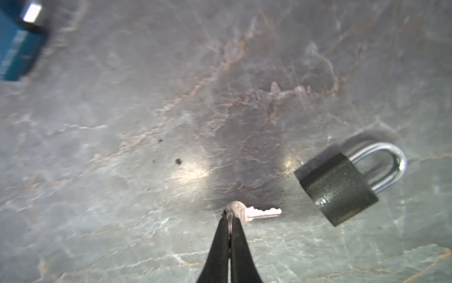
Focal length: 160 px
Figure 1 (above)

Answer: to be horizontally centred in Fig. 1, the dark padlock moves left.
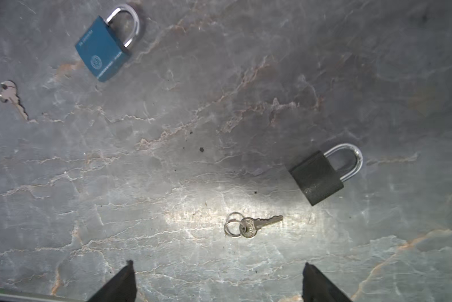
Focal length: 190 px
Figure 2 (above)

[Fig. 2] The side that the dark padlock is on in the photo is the right.
